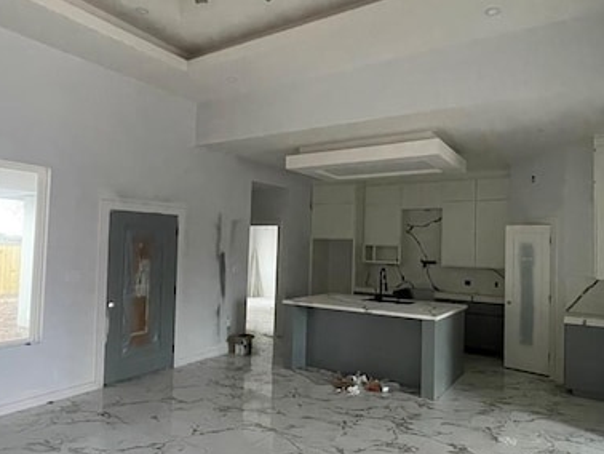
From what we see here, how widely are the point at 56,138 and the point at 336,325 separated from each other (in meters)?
3.42

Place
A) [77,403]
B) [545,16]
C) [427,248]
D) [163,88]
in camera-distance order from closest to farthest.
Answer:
[545,16], [77,403], [163,88], [427,248]

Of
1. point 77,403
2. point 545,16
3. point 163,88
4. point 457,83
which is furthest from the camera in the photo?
point 163,88

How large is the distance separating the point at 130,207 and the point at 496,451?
4205 millimetres

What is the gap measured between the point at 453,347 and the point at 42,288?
4119 millimetres

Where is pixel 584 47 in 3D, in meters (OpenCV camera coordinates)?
(2.12, -1.35, 3.08)

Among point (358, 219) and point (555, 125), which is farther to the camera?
point (358, 219)

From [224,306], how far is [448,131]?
146 inches

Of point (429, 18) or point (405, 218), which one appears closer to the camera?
point (429, 18)

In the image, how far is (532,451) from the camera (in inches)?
119

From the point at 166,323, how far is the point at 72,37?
3098 mm

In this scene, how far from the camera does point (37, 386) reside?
428 centimetres

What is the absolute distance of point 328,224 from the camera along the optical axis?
24.8 feet

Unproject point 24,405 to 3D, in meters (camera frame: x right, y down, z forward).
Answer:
(-2.39, 1.56, 4.17)

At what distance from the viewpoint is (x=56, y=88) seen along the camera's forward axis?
442 centimetres

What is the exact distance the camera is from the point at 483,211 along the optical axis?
6.15 meters

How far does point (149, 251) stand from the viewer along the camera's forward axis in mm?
5226

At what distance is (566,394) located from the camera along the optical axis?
4222 millimetres

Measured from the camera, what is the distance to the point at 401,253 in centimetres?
716

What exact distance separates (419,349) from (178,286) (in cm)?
295

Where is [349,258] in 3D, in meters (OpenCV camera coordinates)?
(0.87, 0.54, 7.64)

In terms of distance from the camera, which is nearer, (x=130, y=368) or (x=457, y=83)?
(x=457, y=83)

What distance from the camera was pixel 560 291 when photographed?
15.8 feet
